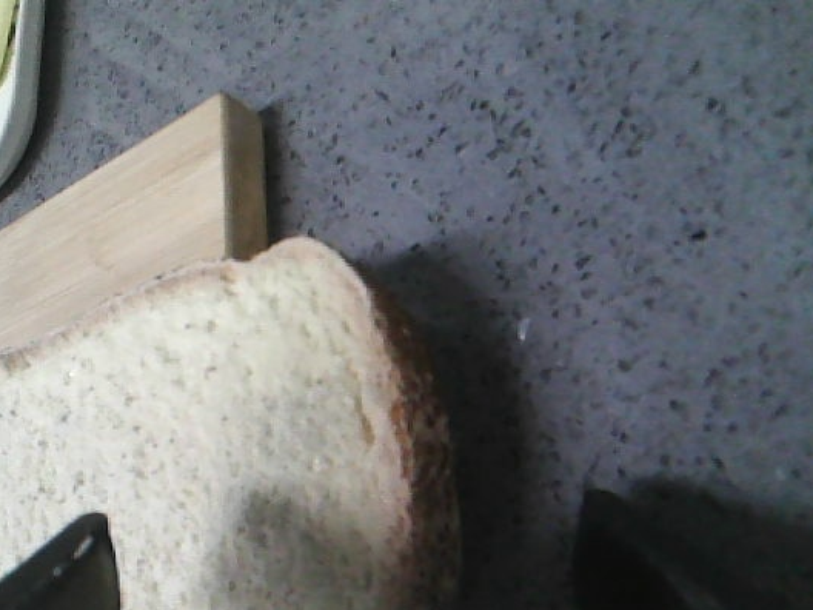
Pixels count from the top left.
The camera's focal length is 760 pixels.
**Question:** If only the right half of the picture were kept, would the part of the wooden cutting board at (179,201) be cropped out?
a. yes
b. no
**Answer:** a

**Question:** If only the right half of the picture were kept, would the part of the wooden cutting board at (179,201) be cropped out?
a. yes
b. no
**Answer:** a

